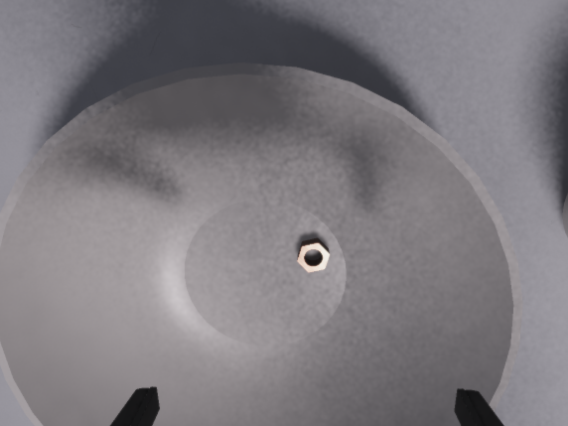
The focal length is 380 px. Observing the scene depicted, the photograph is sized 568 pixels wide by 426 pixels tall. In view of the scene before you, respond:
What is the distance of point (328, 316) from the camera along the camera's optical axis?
0.187 m

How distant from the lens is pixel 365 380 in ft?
0.591

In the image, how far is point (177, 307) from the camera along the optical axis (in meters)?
0.188

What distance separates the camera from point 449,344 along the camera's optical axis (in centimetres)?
15.6

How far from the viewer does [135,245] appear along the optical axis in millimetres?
171

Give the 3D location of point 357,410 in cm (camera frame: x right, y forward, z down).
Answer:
(3.4, 17.8, 9.1)

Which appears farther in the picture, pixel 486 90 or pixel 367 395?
pixel 367 395

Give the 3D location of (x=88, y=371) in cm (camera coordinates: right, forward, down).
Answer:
(-8.2, 16.6, 6.7)

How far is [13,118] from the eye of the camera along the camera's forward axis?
169 mm

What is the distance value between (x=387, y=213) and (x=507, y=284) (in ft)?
0.166

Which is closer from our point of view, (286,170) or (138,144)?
(138,144)

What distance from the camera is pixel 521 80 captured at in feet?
0.511

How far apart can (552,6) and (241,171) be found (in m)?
0.140

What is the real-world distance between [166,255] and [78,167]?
0.062m

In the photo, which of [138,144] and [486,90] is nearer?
[138,144]

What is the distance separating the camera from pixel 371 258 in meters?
0.175

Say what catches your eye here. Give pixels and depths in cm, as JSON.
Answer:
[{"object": "bowl", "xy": [218, 283], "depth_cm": 18.4}, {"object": "nut", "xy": [313, 263], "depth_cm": 17.5}]

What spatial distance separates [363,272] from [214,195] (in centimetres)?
7.7
